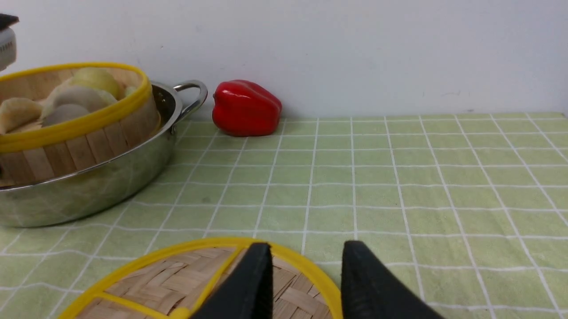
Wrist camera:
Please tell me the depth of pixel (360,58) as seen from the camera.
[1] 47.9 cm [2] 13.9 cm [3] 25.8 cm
[1]
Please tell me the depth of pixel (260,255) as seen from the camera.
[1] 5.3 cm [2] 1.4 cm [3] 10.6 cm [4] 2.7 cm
[3]
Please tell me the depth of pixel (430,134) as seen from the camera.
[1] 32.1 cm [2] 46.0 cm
[2]
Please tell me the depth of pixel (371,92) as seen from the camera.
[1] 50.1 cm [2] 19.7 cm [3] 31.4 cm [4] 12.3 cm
[1]
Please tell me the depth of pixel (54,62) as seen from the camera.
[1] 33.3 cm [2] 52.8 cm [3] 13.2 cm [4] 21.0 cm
[2]
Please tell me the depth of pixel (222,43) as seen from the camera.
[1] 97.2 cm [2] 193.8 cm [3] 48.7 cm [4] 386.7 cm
[3]
